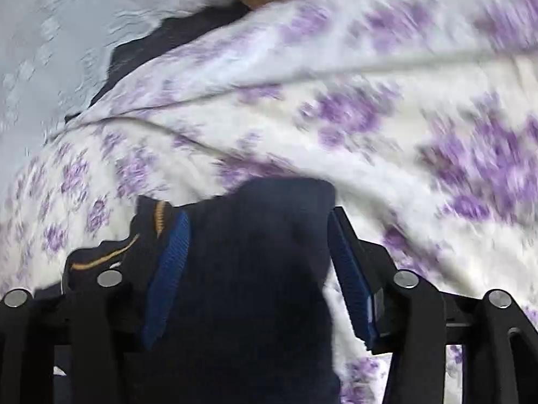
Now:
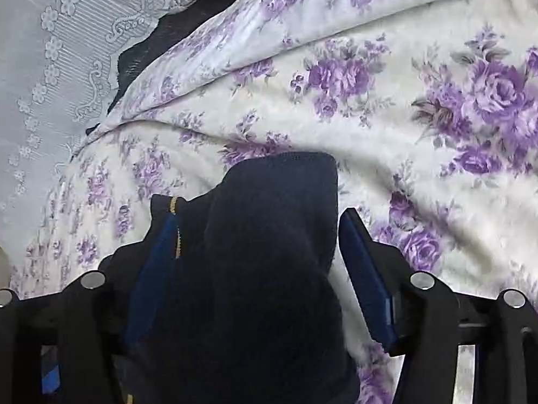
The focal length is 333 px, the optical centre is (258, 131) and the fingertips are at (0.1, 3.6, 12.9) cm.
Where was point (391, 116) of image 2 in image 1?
[394, 156]
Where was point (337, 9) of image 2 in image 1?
[357, 49]
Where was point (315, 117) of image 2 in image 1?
[319, 146]
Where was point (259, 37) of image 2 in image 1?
[273, 60]
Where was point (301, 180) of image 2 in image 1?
[306, 205]
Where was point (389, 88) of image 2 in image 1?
[396, 130]
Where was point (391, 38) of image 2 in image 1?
[404, 85]
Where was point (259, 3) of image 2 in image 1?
[275, 26]
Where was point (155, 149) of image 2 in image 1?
[142, 150]
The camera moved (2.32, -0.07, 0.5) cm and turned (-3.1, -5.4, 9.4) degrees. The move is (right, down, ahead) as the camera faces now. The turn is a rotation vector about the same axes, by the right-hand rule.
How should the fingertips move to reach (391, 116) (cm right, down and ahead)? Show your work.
Same point in image 1: (394, 156)
Lens distortion: small
Without the rotation = (394, 156) rotated by (3.1, 5.4, -9.4) degrees = (433, 113)
Disparity in x = 433 - 391 = 42 px
Pixels from centre = 433 - 258 = 175 px
Depth = (focal length * move right - pixels from centre * move ahead) / disparity = (333 * 2.32 - 175 * 0.5) / 42 = (772.56 - 87.5) / 42 = 685.06 / 42 = 16.3 cm
Right of the camera: about 6.8 cm
Down from the camera: about -0.8 cm
Offset = (right, down, depth) - fingertips = (6.8, -0.8, 16.3) - (0.1, 3.6, 12.9) = (6.7, -4.4, 3.4) cm
Between the fingers? no
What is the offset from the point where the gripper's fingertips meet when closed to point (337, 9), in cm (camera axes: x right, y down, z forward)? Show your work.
Same point in image 1: (357, 49)
Lens distortion: small
Without the rotation = (357, 49) rotated by (3.1, 5.4, -9.4) degrees = (377, 8)
Disparity in x = 377 - 337 = 40 px
Pixels from centre = 377 - 258 = 119 px
Depth = (focal length * move right - pixels from centre * move ahead) / disparity = (333 * 2.32 - 119 * 0.5) / 40 = (772.56 - 59.5) / 40 = 713.06 / 40 = 17.8 cm
Right of the camera: about 4.5 cm
Down from the camera: about -7.0 cm
Offset = (right, down, depth) - fingertips = (4.5, -7.0, 17.8) - (0.1, 3.6, 12.9) = (4.4, -10.6, 4.9) cm
Between the fingers? no
